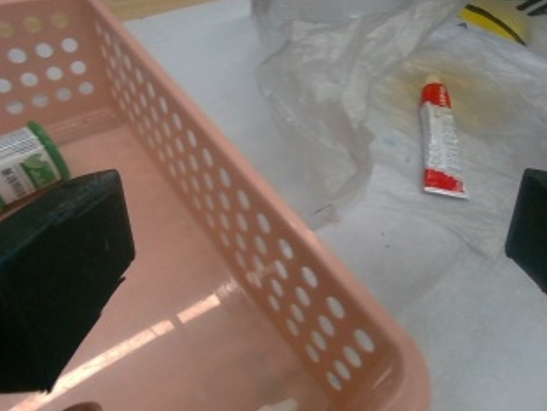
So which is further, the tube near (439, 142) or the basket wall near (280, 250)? The tube
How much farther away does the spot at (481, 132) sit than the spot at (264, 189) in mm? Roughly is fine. 159 mm
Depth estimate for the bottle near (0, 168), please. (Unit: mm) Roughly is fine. 213 mm
